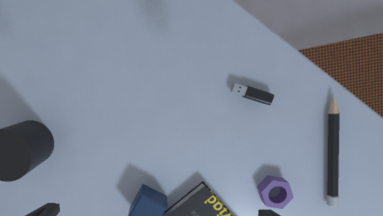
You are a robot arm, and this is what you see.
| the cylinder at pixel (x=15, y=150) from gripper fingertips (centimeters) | 13.0 |
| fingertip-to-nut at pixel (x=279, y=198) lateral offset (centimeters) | right: 11.2 |
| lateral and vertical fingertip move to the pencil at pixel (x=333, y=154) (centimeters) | right: 15.5 / up: 0.3 |
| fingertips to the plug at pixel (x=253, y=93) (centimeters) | 14.3 |
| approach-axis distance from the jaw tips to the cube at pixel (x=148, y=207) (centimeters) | 8.8 |
